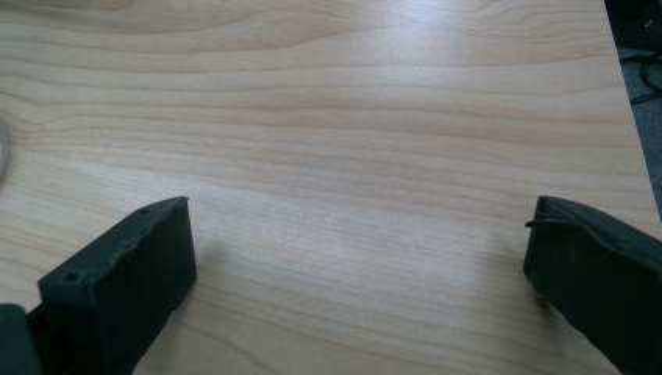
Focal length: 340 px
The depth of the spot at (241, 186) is 10.9 centimeters.
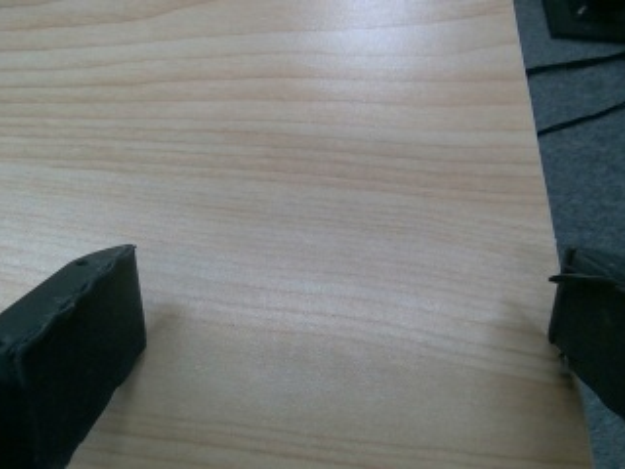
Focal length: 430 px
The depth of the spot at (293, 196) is 11.5 centimeters.
